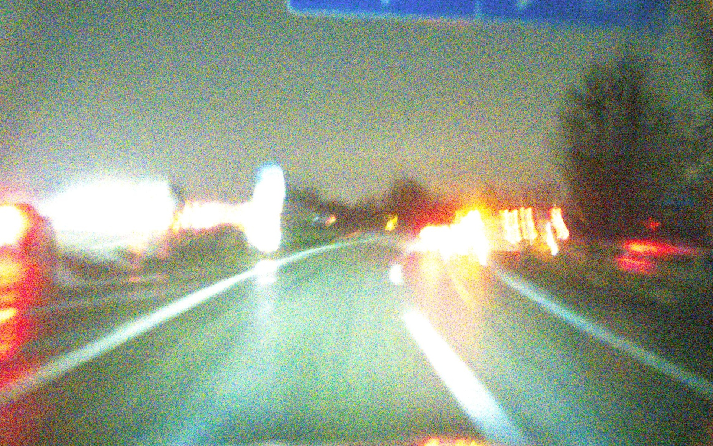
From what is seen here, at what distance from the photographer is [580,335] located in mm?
8842

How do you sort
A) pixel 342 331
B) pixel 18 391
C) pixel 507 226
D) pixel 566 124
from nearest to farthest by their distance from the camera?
pixel 18 391
pixel 342 331
pixel 566 124
pixel 507 226

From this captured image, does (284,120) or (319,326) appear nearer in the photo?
(319,326)

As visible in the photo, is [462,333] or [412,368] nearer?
[412,368]

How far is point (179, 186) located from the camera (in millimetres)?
51177

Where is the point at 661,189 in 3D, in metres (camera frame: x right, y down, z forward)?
(15.95, -1.52, 31.99)

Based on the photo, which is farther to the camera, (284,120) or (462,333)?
(284,120)

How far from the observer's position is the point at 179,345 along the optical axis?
23.8ft

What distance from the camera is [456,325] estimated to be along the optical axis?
9.23m

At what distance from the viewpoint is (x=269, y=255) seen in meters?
22.9

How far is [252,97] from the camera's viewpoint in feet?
90.4

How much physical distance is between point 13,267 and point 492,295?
1312cm

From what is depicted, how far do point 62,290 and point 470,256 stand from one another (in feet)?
53.2

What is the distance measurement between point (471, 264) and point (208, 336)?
17811 mm

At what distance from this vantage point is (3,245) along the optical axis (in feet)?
54.8

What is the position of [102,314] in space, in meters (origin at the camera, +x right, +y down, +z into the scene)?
(-4.09, 1.43, 9.42)

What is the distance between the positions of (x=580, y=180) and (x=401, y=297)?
99.1 feet

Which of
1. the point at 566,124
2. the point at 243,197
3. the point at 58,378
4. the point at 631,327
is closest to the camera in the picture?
the point at 58,378

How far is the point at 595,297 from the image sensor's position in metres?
13.4

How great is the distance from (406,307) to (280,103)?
18535mm

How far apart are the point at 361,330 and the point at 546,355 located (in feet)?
8.50

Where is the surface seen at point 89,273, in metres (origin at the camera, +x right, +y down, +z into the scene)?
(-6.84, 1.29, 15.04)

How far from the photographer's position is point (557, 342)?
8.20 meters
